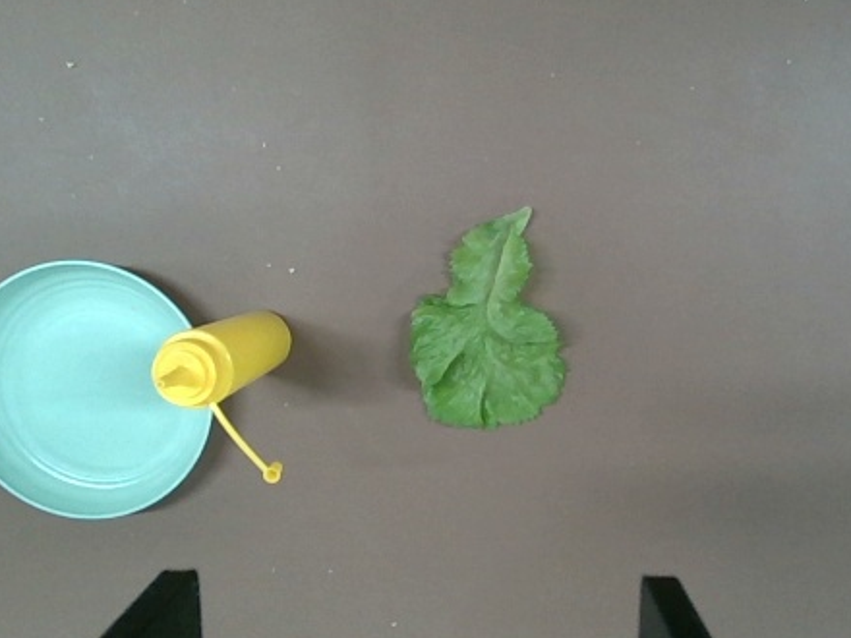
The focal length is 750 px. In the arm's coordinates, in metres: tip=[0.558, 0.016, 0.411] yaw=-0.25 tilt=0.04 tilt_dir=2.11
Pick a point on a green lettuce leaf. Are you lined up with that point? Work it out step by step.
Green lettuce leaf: at (492, 370)
Where the gripper would land: (471, 351)
Gap right in the picture: about 0.015 m
Gap up in the picture: about -0.015 m
Picture right, in the arm's axes = (cos(yaw), sin(yaw)) = (cos(-0.25), sin(-0.25)) = (0.969, -0.247)
Picture up, in the arm's axes = (-sin(yaw), cos(yaw)) = (0.247, 0.969)
Move = gap right * picture right + gap up * picture up = 0.015 * (0.969, -0.247) + (-0.015) * (0.247, 0.969) = (0.011, -0.018) m
Target = tip + move = (0.558, 0.016) + (0.011, -0.018) = (0.569, -0.002) m
Distance to move = sqrt(0.011^2 + (-0.018)^2) = 0.021 m
Lined up (within 0.02 m)? 0.021 >= 0.02, so no
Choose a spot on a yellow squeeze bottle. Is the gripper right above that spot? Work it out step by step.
Yellow squeeze bottle: at (211, 360)
Where the gripper would land: (471, 351)
Gap right in the picture: about -0.145 m
Gap up in the picture: about 0.015 m
Picture right, in the arm's axes = (cos(yaw), sin(yaw)) = (cos(-0.25), sin(-0.25)) = (0.969, -0.247)
Picture up, in the arm's axes = (-sin(yaw), cos(yaw)) = (0.247, 0.969)
Move = gap right * picture right + gap up * picture up = -0.145 * (0.969, -0.247) + 0.015 * (0.247, 0.969) = (-0.137, 0.050) m
Target = tip + move = (0.558, 0.016) + (-0.137, 0.050) = (0.421, 0.066) m
Distance to move = sqrt((-0.137)^2 + 0.050^2) = 0.146 m
Lined up (within 0.02 m)? 0.146 >= 0.02, so no
